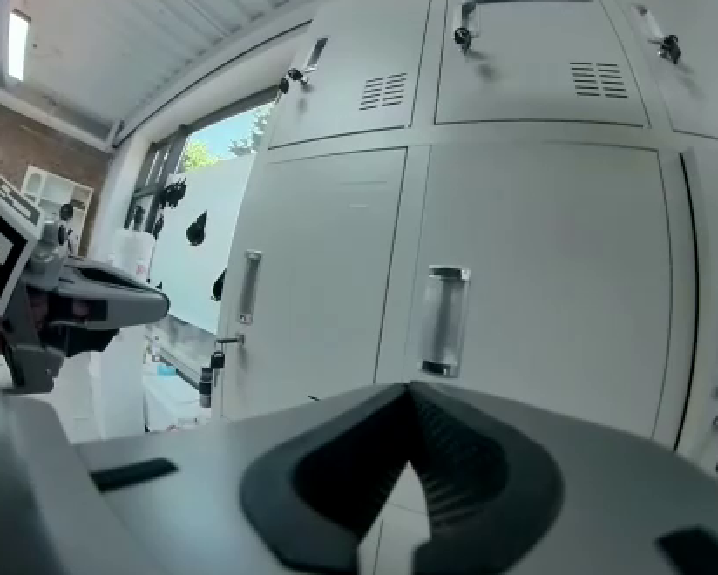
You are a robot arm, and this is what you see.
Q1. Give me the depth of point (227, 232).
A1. Around 5.5 ft.

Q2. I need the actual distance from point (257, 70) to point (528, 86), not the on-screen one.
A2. Around 6.7 ft.

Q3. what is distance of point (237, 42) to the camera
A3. Around 4.4 ft.

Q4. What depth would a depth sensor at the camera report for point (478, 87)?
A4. Around 0.8 ft.

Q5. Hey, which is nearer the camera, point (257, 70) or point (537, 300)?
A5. Point (537, 300).

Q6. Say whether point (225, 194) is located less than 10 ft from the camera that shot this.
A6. Yes.

